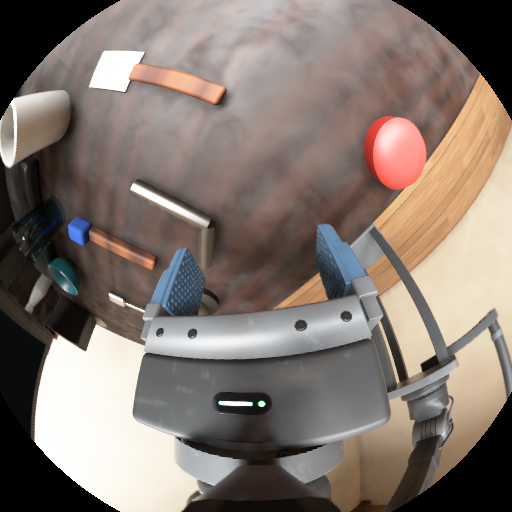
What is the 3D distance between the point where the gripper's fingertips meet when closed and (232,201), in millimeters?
55

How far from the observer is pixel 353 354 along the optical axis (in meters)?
0.045

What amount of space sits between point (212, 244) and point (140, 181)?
9.3 centimetres

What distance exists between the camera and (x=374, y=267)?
49.79 inches

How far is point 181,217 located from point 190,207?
0.039 feet

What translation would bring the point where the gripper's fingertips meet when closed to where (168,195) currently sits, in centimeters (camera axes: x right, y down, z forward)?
(-7.5, -5.2, 0.1)

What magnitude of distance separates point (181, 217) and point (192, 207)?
13mm

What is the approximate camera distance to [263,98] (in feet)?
0.294

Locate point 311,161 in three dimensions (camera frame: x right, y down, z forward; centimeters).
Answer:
(4.6, -7.8, 12.4)

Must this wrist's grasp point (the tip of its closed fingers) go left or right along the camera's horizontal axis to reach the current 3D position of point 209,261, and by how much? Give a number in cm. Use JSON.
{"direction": "left", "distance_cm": 4.8}

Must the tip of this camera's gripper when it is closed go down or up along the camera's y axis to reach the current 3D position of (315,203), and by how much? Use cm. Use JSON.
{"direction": "up", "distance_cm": 4.8}

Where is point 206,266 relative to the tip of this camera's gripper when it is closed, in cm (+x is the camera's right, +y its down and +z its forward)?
(-5.2, 1.2, 5.1)

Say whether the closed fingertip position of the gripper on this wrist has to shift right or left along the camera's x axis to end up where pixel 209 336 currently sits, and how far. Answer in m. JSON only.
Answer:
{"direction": "left", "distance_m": 0.017}

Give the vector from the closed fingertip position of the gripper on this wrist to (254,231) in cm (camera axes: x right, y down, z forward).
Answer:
(0.0, -2.4, 4.1)

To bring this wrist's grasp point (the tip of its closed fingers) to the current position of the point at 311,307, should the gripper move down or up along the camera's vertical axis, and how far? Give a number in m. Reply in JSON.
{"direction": "down", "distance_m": 0.020}

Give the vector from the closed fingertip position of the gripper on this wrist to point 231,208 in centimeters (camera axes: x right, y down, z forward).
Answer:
(-2.1, -4.3, 2.3)

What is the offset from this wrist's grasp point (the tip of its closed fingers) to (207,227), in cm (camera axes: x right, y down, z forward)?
(-4.2, -2.5, 1.9)

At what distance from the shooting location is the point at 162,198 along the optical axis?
0.129m

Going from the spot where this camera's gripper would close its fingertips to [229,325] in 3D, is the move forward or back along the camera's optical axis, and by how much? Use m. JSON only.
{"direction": "back", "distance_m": 0.067}

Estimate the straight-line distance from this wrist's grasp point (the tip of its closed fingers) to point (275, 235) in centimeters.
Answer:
5.3
